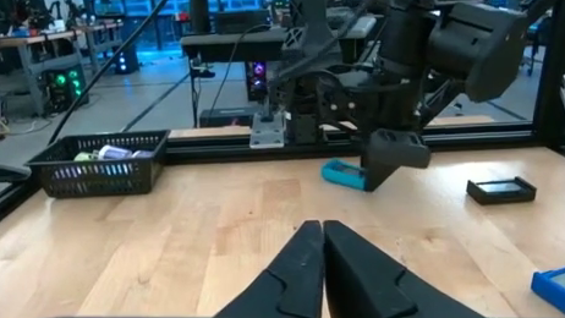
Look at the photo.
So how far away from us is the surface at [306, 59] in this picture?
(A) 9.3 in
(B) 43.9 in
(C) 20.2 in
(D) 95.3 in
(C) 20.2 in
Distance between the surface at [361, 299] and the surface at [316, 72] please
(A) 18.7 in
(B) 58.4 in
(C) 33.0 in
(A) 18.7 in
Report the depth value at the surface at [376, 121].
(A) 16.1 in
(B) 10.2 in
(A) 16.1 in
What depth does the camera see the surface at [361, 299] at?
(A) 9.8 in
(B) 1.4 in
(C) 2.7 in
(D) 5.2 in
(C) 2.7 in
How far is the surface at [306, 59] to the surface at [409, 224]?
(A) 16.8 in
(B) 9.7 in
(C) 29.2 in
(B) 9.7 in
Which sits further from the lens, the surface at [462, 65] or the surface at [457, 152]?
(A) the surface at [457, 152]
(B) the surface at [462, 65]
(A) the surface at [457, 152]
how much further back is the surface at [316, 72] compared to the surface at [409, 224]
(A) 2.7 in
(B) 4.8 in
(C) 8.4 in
(B) 4.8 in
